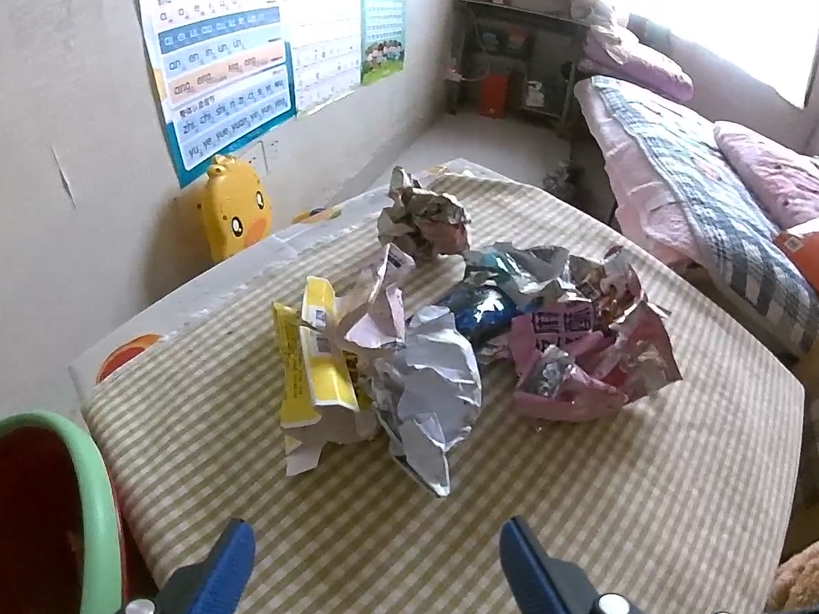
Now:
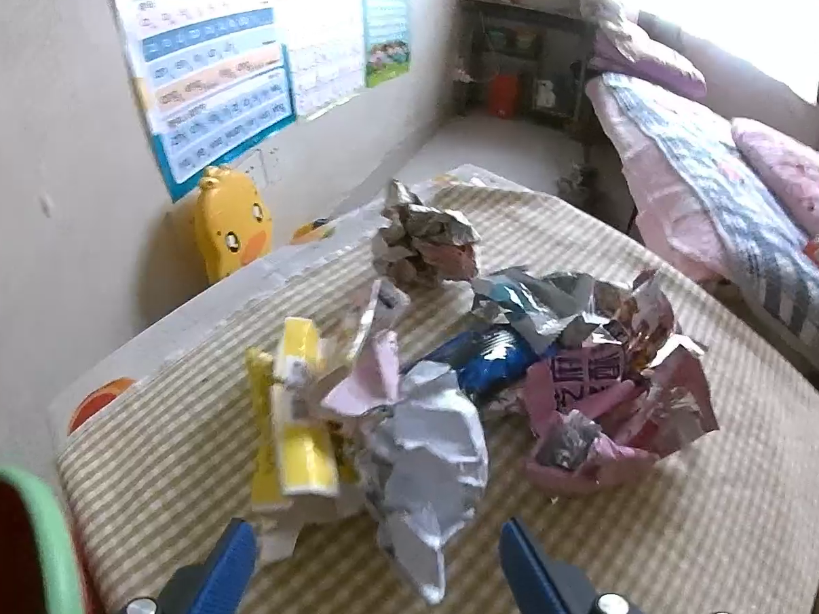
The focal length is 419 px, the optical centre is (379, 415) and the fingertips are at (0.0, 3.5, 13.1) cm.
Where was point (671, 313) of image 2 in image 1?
[638, 284]
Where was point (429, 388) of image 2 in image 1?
[432, 326]
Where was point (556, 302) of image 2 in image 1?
[537, 270]
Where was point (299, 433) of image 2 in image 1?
[323, 362]
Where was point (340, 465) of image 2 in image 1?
[357, 393]
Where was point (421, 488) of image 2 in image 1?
[427, 403]
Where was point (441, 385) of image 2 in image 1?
[442, 324]
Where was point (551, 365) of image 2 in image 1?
[532, 318]
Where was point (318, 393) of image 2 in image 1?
[340, 330]
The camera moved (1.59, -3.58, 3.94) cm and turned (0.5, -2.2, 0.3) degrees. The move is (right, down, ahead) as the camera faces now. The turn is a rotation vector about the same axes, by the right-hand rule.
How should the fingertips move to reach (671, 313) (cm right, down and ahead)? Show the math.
In image 1: (638, 284)
Lens distortion: too large to triangulate
Depth: about 24.2 cm
Right of the camera: about 21.1 cm
Down from the camera: about -7.4 cm
Offset = (right, down, depth) - fingertips = (21.1, -7.4, 24.2) - (0.0, 3.5, 13.1) = (21.1, -10.9, 11.1) cm
Between the fingers? no
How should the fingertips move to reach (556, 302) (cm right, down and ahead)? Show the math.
In image 1: (537, 270)
Lens distortion: too large to triangulate
Depth: about 23.3 cm
Right of the camera: about 10.8 cm
Down from the camera: about -6.9 cm
Offset = (right, down, depth) - fingertips = (10.8, -6.9, 23.3) - (0.0, 3.5, 13.1) = (10.8, -10.4, 10.2) cm
Between the fingers? no
